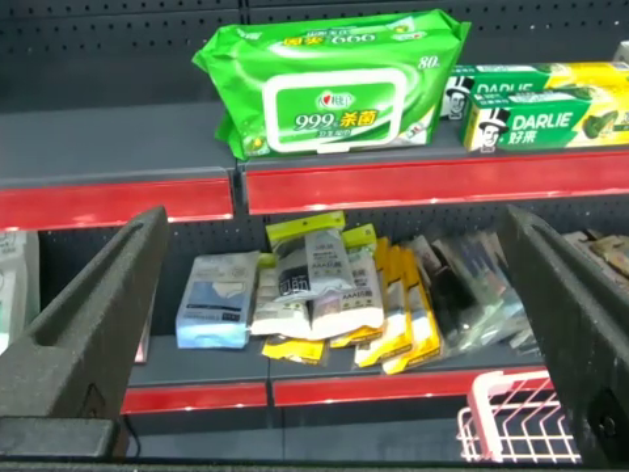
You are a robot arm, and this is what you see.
Operator: Tell me how far into the scene the green wet wipes pack at (332, 85) sits, measured from the camera. No need to be exact.
Robot: 345 millimeters
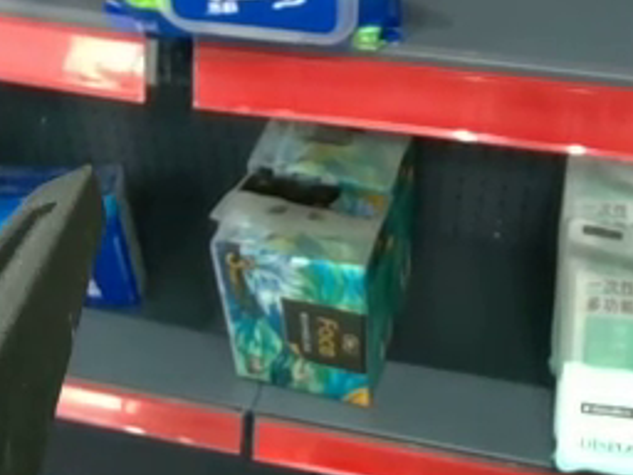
Operator: Tell me how far into the scene the teal tissue box at (307, 275) sits, measured from the camera. No need to be exact.
Robot: 651 millimeters
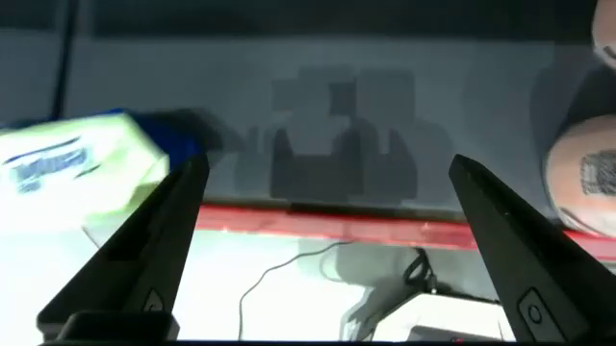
Operator: Tell me how far into the scene the surface at (431, 155) sits, measured from the camera. No need to be exact.
Robot: 234 millimeters
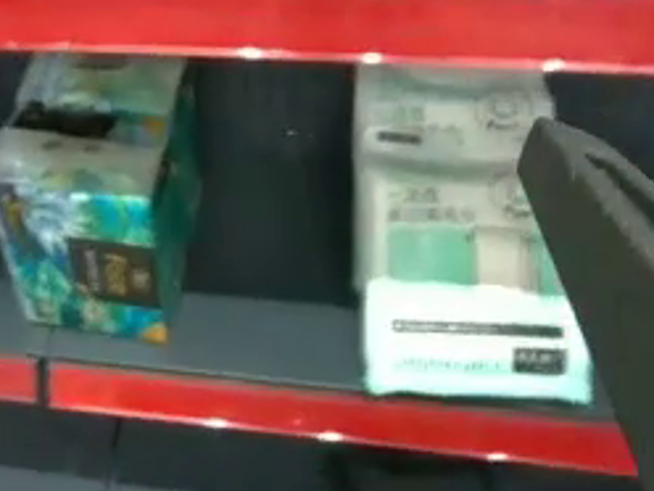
Operator: Tell me how far into the scene the surface at (644, 51) sits, measured from the camera. No need to be exact.
Robot: 486 millimeters
